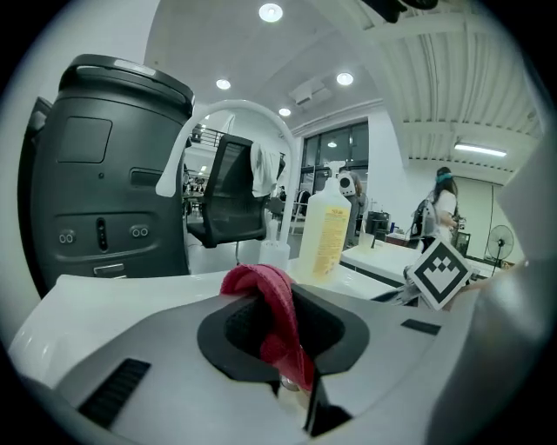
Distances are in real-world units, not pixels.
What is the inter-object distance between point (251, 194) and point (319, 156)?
6.055 meters

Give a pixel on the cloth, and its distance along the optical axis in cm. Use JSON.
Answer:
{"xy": [280, 312], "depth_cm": 8.4}

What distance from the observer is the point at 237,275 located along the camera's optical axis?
9.9 centimetres

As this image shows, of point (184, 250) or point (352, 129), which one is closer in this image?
point (184, 250)

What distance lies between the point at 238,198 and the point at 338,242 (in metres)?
0.661

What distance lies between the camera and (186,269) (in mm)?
474

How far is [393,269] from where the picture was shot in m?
0.426

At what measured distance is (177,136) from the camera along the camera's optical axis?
0.482 ft

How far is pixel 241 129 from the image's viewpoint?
16.490ft

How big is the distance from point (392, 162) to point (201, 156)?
22.197 feet

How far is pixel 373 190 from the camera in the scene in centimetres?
377.2

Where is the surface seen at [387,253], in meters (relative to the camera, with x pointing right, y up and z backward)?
(0.655, -0.193, -0.648)

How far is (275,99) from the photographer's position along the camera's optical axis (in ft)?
14.208

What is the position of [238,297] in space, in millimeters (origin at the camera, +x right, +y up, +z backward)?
(-26, -50, -77)

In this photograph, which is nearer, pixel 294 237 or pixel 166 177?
pixel 166 177

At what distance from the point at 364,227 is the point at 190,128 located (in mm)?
826

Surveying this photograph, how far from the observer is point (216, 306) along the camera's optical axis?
6.5 centimetres

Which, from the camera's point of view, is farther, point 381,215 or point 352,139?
point 352,139
